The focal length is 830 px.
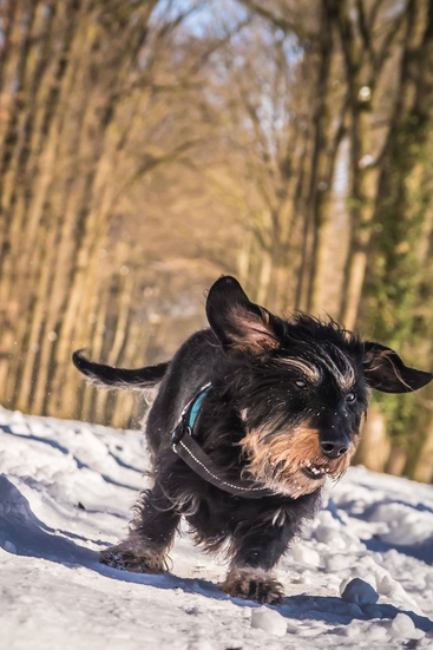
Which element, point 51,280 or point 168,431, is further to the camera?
point 51,280

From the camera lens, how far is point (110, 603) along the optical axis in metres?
3.09

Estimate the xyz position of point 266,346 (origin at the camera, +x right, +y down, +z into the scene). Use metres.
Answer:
(0.25, 0.11, 4.12)

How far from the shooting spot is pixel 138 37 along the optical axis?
2020 cm

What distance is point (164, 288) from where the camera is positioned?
41.4 m

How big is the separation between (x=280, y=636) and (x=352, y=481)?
6.12m

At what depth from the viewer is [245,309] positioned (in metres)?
3.95

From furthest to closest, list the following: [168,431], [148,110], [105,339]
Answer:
[105,339]
[148,110]
[168,431]

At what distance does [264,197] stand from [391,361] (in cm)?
2272

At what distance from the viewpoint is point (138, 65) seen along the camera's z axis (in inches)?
843

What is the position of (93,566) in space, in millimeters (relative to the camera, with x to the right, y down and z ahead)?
(-570, 1124, 3816)

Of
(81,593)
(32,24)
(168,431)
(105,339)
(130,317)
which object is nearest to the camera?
(81,593)

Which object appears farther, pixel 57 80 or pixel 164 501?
pixel 57 80

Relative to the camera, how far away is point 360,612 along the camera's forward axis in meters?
3.72

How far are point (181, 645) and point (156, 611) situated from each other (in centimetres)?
47

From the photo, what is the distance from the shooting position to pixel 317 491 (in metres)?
4.38

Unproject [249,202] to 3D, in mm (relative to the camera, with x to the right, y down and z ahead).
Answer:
(1218, -4529, 30759)

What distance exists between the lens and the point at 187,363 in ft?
17.1

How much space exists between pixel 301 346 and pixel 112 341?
3137cm

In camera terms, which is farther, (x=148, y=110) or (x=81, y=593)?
(x=148, y=110)

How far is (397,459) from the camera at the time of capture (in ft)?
73.3

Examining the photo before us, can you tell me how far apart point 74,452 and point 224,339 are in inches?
135

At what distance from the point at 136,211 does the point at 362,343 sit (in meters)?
26.1
